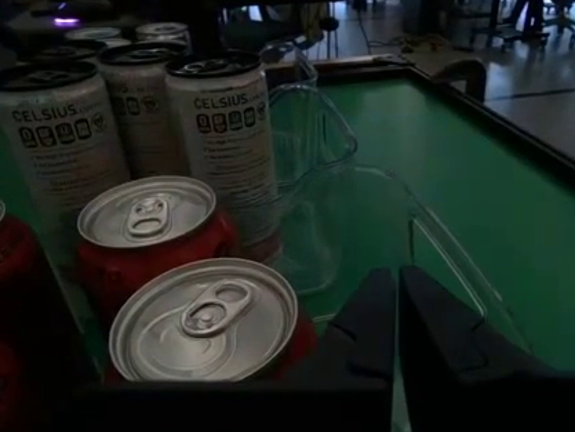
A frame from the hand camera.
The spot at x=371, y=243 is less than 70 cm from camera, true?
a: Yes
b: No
a
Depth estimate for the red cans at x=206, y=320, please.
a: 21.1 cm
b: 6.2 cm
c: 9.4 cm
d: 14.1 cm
d
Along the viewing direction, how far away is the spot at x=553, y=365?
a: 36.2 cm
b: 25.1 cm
b
